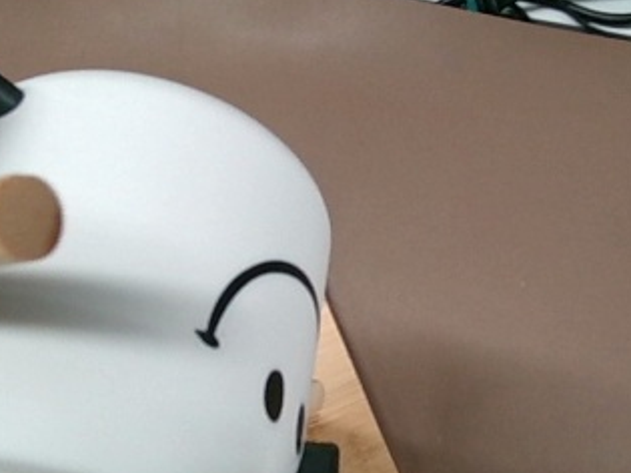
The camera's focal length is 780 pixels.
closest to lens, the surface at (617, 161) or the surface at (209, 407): The surface at (209, 407)
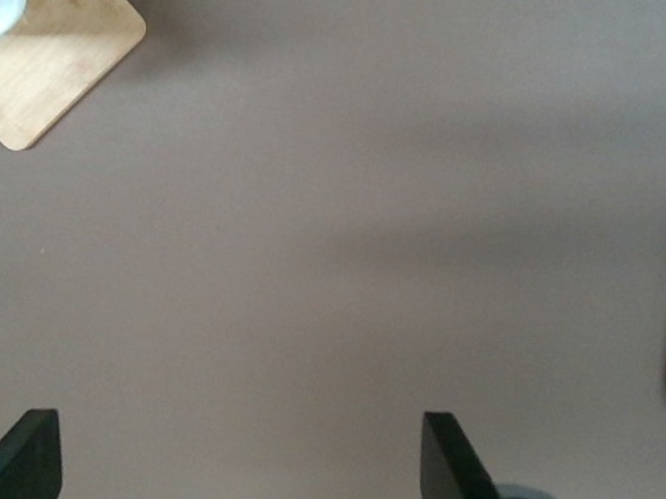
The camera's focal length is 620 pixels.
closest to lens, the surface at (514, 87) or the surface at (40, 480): The surface at (40, 480)
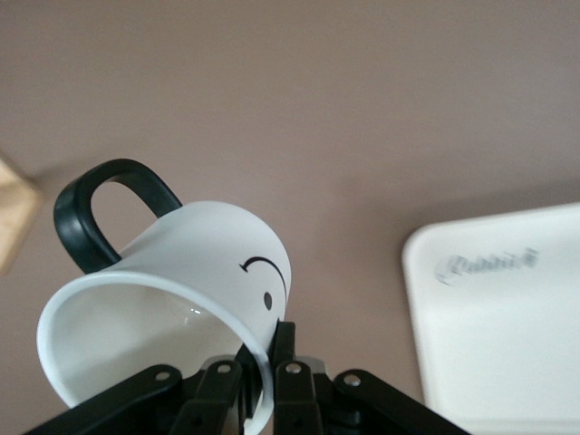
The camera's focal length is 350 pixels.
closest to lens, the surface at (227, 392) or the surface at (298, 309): The surface at (227, 392)
